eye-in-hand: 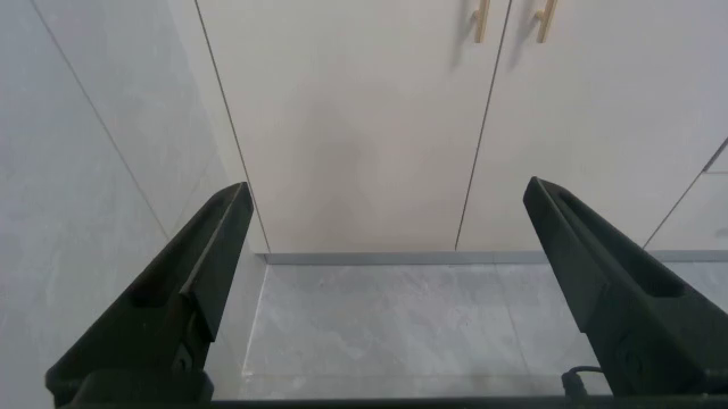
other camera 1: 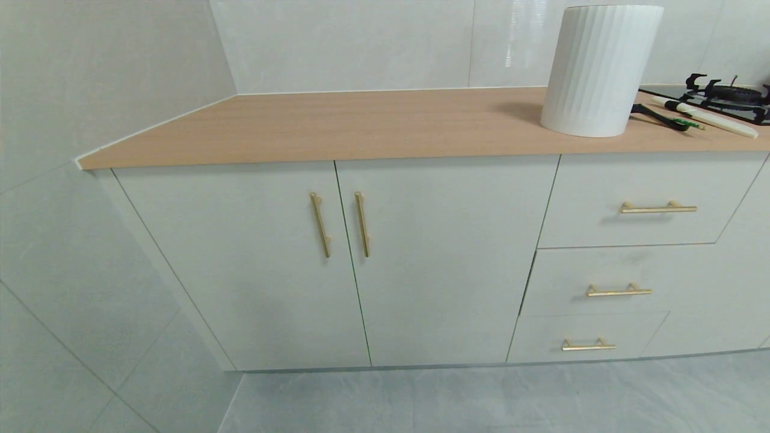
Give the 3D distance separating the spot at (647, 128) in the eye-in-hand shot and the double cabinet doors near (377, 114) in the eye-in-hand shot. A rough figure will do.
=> It's about 45 cm.
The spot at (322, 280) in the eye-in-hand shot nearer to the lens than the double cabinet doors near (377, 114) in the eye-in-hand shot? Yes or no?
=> no
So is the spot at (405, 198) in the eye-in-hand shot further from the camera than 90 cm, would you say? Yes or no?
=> no
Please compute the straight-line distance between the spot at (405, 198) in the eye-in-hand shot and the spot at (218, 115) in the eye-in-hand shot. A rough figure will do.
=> About 34 cm apart.
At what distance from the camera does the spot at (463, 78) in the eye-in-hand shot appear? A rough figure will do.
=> Depth: 52 cm.
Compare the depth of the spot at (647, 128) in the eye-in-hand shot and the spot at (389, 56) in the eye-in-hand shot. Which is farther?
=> That would be the spot at (647, 128) in the eye-in-hand shot.
